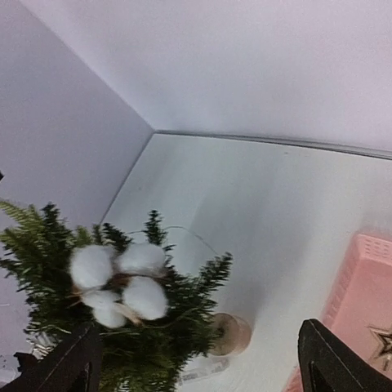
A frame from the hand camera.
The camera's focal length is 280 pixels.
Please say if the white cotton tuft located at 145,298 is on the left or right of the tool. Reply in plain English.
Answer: The side of the gripper that the white cotton tuft located at 145,298 is on is the left.
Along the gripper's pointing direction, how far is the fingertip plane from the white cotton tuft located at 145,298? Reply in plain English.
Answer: Along the tool axis, the white cotton tuft located at 145,298 sits beyond the tool tip by 2.8in.
